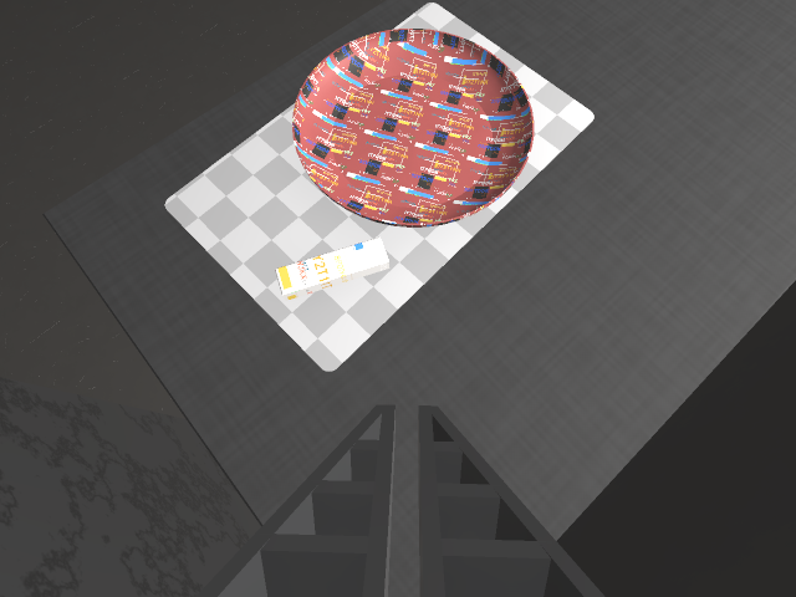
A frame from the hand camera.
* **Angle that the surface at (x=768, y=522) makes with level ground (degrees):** 90
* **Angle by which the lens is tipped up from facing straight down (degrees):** 20
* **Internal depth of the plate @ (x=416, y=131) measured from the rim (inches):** 1
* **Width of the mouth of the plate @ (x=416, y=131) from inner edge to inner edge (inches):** 9
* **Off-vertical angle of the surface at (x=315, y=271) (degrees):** 90
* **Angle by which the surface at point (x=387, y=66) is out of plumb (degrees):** 65
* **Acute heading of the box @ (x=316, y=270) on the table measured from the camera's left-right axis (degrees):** 19
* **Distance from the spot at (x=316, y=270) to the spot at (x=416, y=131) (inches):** 7
